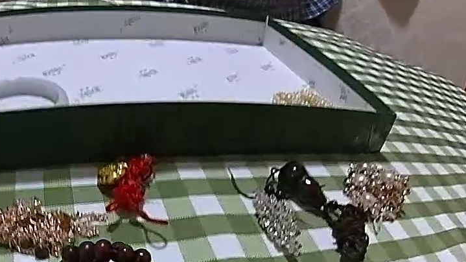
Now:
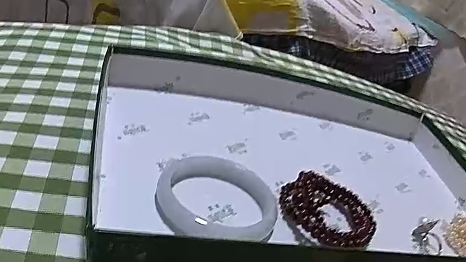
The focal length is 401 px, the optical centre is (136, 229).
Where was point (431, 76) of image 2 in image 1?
[342, 13]
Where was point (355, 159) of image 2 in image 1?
[182, 62]
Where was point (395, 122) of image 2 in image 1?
[238, 30]
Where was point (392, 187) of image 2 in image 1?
[221, 79]
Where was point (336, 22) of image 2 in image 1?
out of view
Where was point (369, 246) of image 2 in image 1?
hidden
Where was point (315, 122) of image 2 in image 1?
[146, 43]
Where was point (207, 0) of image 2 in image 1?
out of view
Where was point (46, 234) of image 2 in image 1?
out of view
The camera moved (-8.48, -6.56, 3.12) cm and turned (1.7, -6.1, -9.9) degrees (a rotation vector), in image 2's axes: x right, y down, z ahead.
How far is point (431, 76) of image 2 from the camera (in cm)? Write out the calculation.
Same point in image 1: (342, 13)
Lens distortion: too large to triangulate
Depth by eye: about 131.9 cm
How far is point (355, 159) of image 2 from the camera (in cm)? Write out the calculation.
Same point in image 1: (182, 62)
Lens distortion: too large to triangulate
Depth by eye: about 29.5 cm
